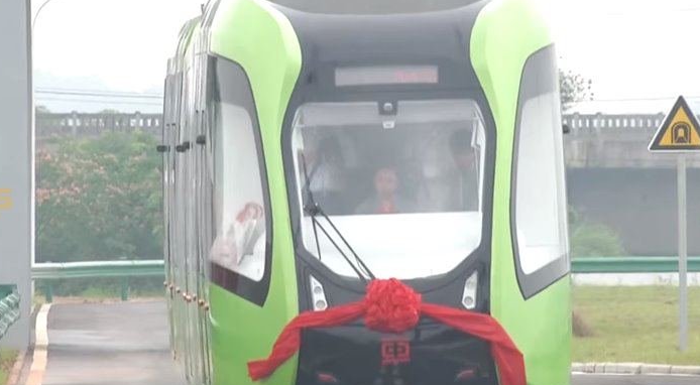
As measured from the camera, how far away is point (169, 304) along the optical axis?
2612 cm

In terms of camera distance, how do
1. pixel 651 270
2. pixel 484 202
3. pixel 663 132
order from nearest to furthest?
1. pixel 484 202
2. pixel 663 132
3. pixel 651 270

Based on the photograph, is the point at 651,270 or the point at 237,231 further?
the point at 651,270

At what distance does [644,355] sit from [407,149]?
11672 millimetres

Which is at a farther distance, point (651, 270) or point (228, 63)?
point (651, 270)

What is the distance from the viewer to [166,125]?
83.0 ft

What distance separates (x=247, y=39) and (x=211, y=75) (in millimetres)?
476

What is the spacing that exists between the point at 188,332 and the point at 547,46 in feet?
16.3

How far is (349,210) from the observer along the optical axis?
18.1 meters

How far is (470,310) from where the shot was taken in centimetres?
1762

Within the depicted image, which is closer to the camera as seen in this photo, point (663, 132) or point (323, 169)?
point (323, 169)

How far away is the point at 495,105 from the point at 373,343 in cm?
201

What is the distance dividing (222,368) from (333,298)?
3.62 ft

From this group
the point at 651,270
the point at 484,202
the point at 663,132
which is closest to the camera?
the point at 484,202

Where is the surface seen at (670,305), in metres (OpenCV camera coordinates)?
(5.36, 1.90, 41.55)

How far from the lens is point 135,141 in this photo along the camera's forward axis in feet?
212

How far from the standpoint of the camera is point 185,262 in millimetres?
21882

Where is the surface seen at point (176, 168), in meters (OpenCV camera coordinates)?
(-1.62, -0.22, 23.16)

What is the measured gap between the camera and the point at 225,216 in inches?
717

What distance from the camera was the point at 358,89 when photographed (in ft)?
59.7

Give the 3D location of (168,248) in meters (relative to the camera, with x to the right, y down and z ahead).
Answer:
(-1.85, 0.57, 25.29)

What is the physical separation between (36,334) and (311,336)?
18276 mm

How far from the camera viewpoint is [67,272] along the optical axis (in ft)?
139
